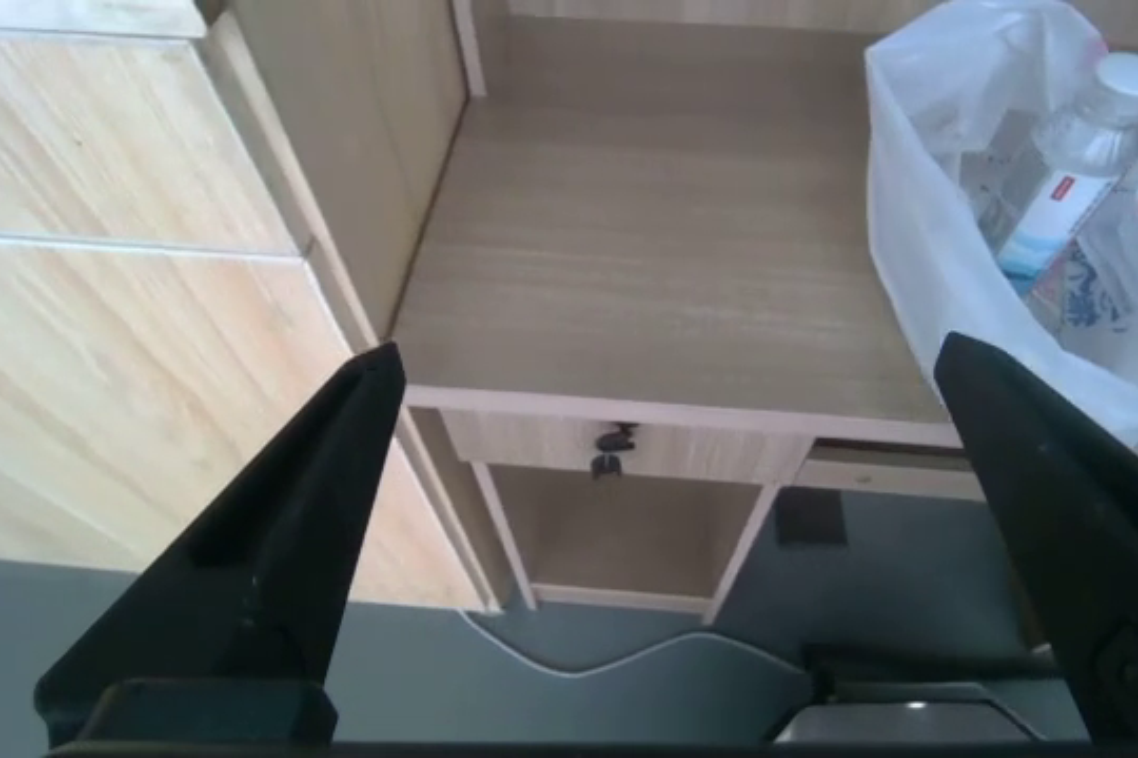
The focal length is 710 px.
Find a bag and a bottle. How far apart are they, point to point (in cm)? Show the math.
Bag: pixel (989, 62), depth ≈ 54.3 cm
Bottle: pixel (1077, 156), depth ≈ 38.1 cm
Difference in the image plane ≈ 13.7 cm
Depth difference = 54.3 - 38.1 = 16.2 cm
Distance = √(difference in the image plane² + depth difference²) = √(13.7² + 16.2²) = 21.2 cm
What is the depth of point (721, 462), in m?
0.567
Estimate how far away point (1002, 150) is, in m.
0.593
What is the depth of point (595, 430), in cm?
51.5
